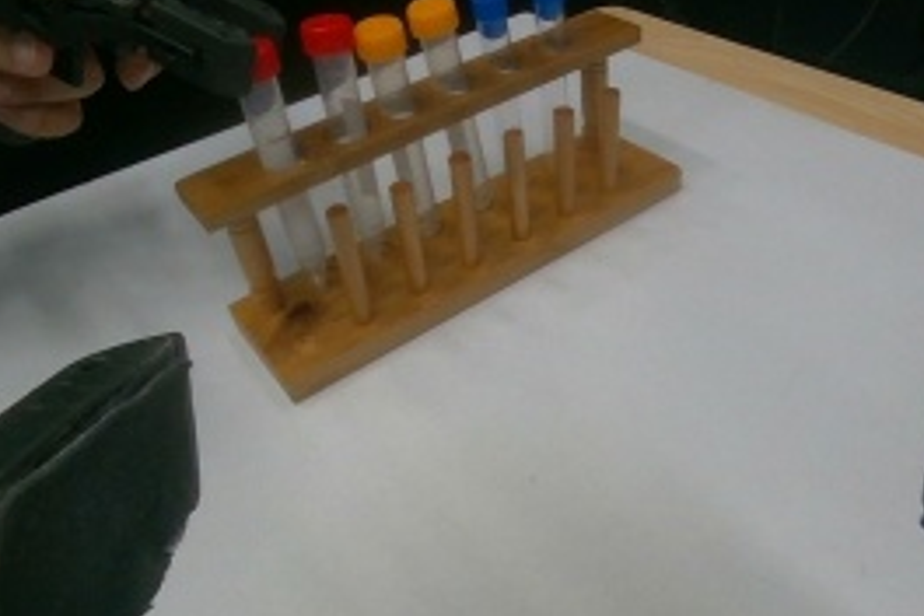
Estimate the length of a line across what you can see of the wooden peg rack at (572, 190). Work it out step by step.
True size ≈ 20.1 cm
Edges: (249, 285), (619, 125)
Size in the image = √((619 - 249)² + (285 - 125)²) = 403 px
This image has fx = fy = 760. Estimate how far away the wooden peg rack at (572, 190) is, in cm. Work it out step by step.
Depth = focal length · true size / size in the image = 760 · 20.1 / 403 = 37.9 cm
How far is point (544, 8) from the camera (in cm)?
35.9
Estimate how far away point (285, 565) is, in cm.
27.2
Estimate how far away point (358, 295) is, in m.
0.336
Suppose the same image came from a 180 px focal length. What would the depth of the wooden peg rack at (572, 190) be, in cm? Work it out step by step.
Depth = focal length · true size / size in the image = 180 · 20.1 / 403 = 9.0 cm
